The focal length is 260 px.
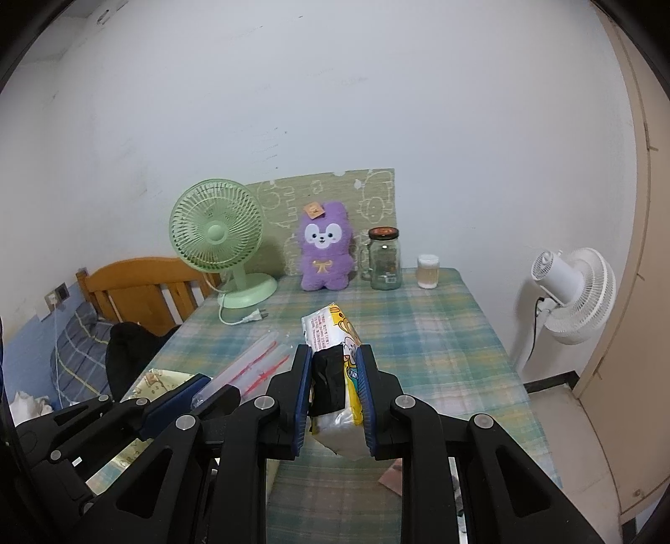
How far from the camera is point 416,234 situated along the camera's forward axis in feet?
2.171

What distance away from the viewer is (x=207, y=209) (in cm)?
47.4

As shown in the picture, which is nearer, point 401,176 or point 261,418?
point 261,418

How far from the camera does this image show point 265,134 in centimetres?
57.0

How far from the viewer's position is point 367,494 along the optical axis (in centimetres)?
21.6

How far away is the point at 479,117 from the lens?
48.2cm

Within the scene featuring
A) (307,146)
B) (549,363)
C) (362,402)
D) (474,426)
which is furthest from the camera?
(549,363)

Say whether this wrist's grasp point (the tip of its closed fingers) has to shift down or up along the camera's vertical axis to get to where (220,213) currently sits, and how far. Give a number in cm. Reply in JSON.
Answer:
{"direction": "up", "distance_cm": 19.3}

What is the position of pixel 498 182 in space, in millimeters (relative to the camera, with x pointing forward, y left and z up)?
(557, -451, 289)

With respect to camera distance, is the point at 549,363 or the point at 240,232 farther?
the point at 549,363

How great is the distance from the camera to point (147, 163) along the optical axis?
61.3 cm

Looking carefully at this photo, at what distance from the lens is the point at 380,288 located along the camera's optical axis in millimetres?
614

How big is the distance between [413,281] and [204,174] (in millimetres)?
655

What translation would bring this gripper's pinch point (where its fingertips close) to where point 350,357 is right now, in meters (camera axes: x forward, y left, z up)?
(-0.017, -0.007, 0.006)

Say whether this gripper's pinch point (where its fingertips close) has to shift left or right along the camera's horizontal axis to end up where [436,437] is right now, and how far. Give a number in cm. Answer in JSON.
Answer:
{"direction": "right", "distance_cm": 2.8}

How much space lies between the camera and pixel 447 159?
55.5cm

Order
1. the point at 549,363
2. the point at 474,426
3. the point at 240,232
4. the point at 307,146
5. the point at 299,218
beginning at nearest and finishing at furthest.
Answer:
the point at 474,426
the point at 240,232
the point at 307,146
the point at 299,218
the point at 549,363

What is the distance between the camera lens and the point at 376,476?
0.773 feet

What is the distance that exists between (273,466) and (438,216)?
25.84 inches

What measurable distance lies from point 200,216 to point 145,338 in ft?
2.062

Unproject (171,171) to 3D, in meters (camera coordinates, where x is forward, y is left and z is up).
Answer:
(0.626, 0.502, 0.363)

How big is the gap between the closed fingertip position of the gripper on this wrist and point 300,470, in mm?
223

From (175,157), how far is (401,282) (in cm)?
75.8

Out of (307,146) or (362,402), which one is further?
(307,146)

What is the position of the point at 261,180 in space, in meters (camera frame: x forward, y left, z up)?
(0.634, 0.191, 0.288)

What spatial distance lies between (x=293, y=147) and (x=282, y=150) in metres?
0.031

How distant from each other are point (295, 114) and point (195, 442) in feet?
2.249
